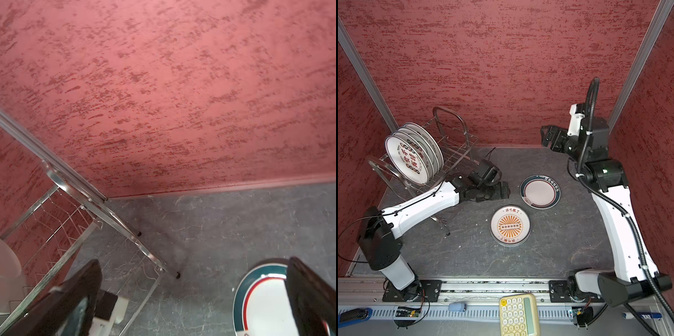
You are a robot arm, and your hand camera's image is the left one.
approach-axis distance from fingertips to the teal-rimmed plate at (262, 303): 18 cm
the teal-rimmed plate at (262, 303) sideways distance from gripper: Right 17 cm
